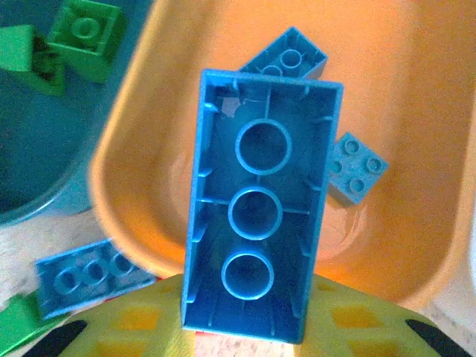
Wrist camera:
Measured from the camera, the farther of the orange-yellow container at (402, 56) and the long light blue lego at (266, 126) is the orange-yellow container.
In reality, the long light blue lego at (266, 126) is 0.032 m wide.
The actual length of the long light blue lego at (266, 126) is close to 0.066 m.
